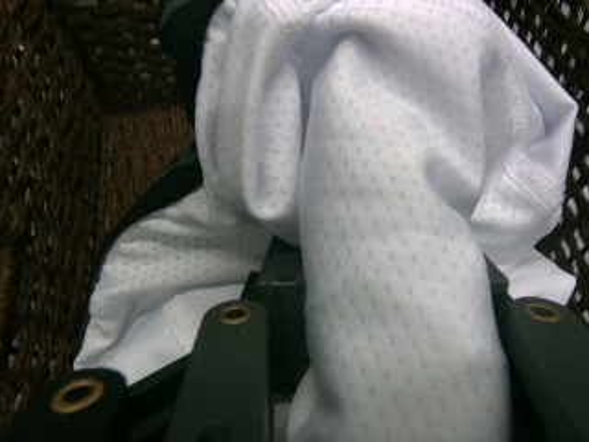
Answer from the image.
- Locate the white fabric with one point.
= x=383, y=229
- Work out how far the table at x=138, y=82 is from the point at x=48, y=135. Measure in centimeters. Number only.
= not in frame
